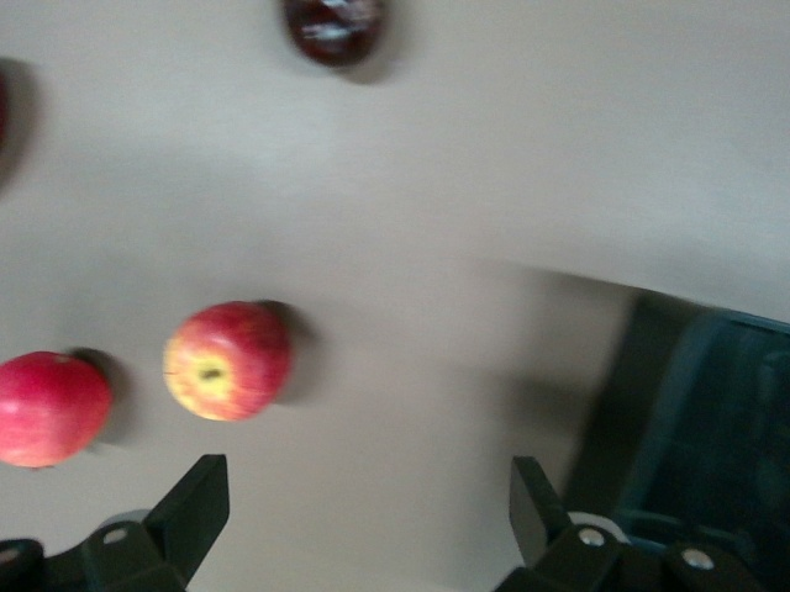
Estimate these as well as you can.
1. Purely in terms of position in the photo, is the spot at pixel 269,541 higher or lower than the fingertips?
Lower
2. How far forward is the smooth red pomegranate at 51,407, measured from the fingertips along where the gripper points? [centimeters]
14.6
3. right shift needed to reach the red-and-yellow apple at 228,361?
No
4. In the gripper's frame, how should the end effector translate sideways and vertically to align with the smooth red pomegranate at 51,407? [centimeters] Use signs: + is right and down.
-21.9, 2.1
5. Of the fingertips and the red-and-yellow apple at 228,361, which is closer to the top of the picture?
The red-and-yellow apple at 228,361
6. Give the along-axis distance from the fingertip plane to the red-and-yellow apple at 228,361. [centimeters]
11.5
